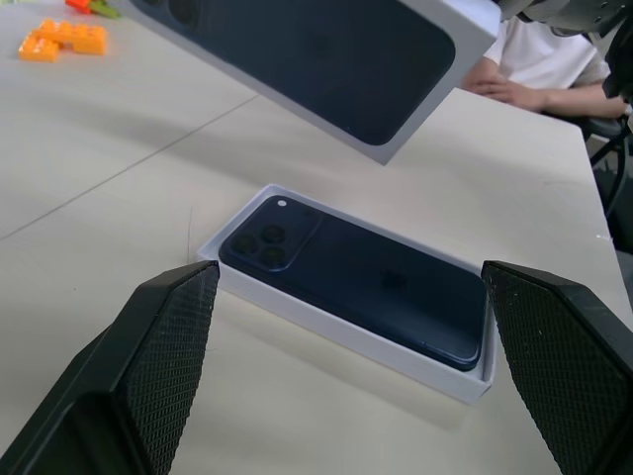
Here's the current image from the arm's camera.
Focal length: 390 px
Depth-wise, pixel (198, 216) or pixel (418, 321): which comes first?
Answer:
That's pixel (418, 321).
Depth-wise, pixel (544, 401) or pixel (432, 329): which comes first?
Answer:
That's pixel (544, 401).
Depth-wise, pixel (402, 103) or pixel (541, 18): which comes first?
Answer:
That's pixel (402, 103).
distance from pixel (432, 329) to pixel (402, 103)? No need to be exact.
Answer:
Around 11 cm.
